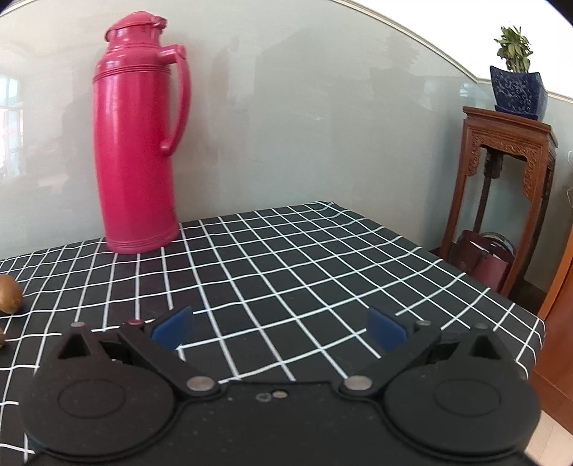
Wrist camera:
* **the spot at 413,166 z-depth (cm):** 75.3
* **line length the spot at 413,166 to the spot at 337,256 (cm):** 57.4
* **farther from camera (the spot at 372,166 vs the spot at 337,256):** spot at 372,166
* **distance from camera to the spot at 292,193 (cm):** 59.8
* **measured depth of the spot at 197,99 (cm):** 43.1
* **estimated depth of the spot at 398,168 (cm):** 72.6
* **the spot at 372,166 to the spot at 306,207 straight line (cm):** 25.5
